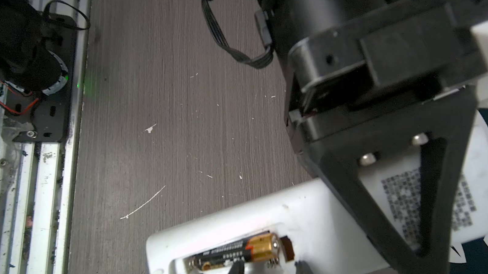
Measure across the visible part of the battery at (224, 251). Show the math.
True size ≈ 4.7 cm
Endpoints: (191, 256), (280, 245)
Apparent size = √((280 - 191)² + (256 - 245)²) = 90 px
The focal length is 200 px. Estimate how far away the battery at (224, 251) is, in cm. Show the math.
Depth = focal length × true size / apparent size = 200 × 4.7 / 90 = 10.4 cm
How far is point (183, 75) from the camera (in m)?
0.40
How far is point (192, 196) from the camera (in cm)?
36.9
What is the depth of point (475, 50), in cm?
7.0
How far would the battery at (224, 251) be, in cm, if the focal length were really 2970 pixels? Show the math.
Depth = focal length × true size / apparent size = 2970 × 4.7 / 90 = 155.1 cm
